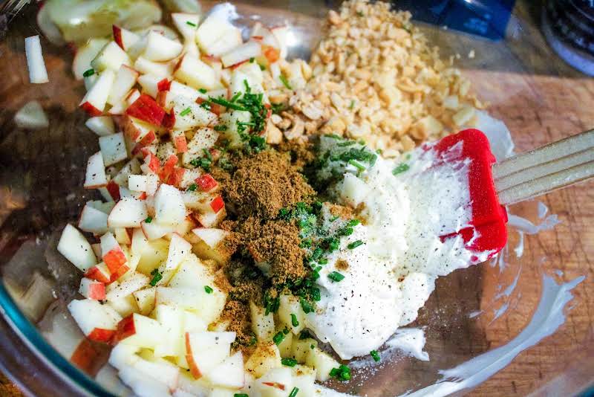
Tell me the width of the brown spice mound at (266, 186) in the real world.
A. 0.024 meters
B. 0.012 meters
A
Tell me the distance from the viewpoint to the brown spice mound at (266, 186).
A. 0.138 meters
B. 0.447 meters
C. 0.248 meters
C
